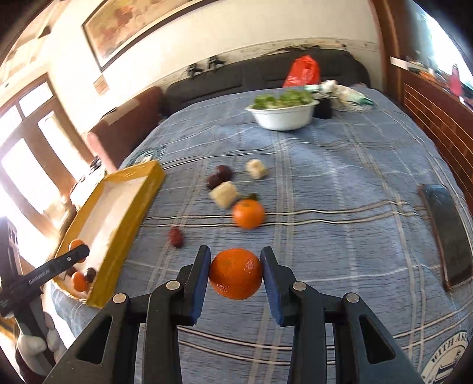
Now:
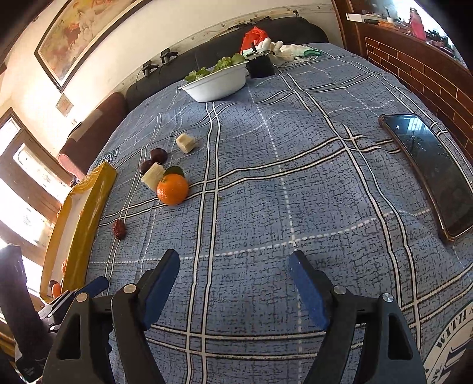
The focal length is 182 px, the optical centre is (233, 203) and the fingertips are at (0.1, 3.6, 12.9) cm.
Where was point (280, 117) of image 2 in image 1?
[347, 171]
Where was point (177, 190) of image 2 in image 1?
[255, 216]
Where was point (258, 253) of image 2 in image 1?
[326, 283]
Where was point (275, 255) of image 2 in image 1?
[339, 285]
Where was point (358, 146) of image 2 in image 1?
[402, 211]
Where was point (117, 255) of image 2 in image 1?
[172, 263]
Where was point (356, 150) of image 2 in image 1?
[401, 214]
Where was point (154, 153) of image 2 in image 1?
[220, 170]
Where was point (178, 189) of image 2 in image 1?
[256, 216]
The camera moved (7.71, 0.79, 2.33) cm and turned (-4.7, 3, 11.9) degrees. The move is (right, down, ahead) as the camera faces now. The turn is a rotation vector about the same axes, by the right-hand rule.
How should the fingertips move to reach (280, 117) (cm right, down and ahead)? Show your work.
Same point in image 1: (347, 171)
Lens distortion: too large to triangulate
Depth by eye: about 19.5 cm
Right of the camera: about 5.7 cm
Down from the camera: about -10.3 cm
From the fingertips = (right, down, depth) - fingertips = (5.7, -10.3, 19.5) - (0.1, 3.6, 12.9) = (5.6, -13.9, 6.6) cm
If I closed now, would that point be between the fingertips? no
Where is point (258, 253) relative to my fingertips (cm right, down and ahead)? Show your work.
Same point in image 1: (326, 283)
Lens distortion: too large to triangulate
Depth by eye: about 13.5 cm
Right of the camera = (x - centre x) * depth / focal length = (258 - 233) * 13.5 / 182 = 1.9 cm
Down from the camera = (y - centre y) * depth / focal length = (253 - 203) * 13.5 / 182 = 3.7 cm
From the fingertips = (right, down, depth) - fingertips = (1.9, 3.7, 13.5) - (0.1, 3.6, 12.9) = (1.8, 0.1, 0.6) cm
If I closed now, would that point be between the fingertips? maybe
